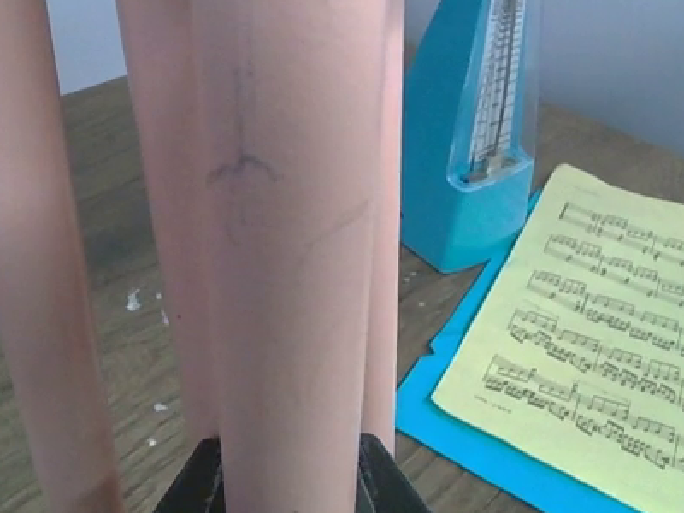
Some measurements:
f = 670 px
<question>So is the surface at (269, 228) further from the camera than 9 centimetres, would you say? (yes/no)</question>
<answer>No.</answer>
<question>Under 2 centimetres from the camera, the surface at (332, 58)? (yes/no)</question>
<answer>No.</answer>
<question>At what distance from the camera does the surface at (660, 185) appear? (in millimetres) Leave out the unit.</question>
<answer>607</answer>
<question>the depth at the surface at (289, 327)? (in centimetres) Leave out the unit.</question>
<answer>6.1</answer>
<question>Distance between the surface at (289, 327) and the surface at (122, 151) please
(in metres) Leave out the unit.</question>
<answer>0.542</answer>
